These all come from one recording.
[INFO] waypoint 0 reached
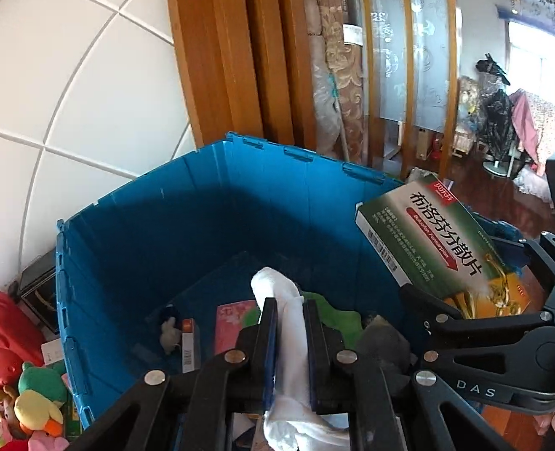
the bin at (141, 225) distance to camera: 0.467 m.
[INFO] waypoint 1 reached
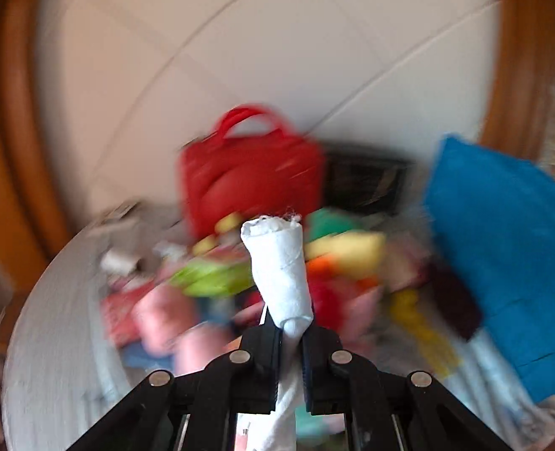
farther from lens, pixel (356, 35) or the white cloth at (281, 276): Pixel (356, 35).
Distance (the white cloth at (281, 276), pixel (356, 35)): 0.748 m.
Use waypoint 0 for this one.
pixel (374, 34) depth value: 0.958 m.
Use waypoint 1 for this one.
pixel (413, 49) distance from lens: 0.584 m.
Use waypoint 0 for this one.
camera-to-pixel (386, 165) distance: 1.446 m.
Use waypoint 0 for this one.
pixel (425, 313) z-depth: 0.128 m.
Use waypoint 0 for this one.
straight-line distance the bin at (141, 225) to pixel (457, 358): 0.524 m.
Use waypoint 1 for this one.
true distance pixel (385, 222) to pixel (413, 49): 0.566 m.
